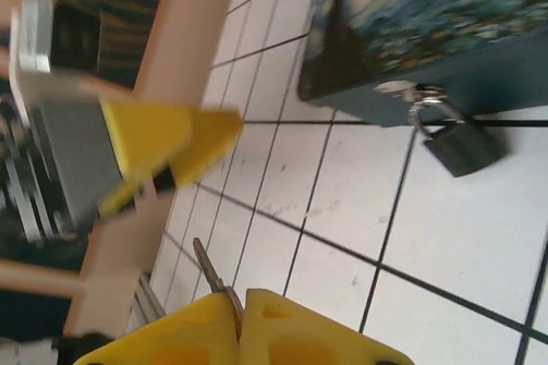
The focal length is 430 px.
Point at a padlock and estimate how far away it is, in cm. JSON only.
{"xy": [465, 148], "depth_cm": 22.9}
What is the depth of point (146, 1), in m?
0.782
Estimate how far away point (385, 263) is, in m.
0.285
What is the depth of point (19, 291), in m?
0.742
